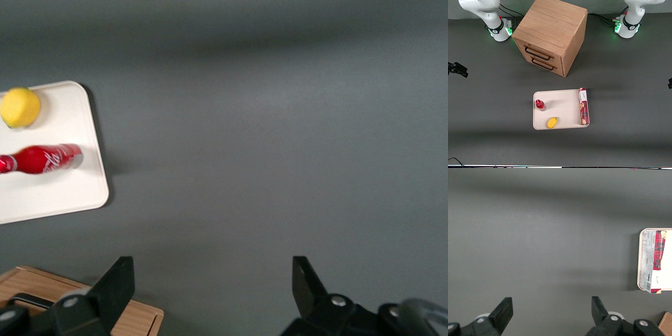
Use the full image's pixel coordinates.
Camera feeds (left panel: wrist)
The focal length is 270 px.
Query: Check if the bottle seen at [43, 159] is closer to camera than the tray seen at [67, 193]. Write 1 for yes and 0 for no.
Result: 1
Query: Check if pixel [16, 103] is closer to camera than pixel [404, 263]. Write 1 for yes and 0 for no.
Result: 1
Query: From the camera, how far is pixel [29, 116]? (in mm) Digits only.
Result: 532
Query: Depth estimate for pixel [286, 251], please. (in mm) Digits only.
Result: 588
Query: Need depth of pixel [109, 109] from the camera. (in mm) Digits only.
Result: 554
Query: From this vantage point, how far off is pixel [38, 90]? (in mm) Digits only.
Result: 549
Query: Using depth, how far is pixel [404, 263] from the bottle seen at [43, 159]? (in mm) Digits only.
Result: 742
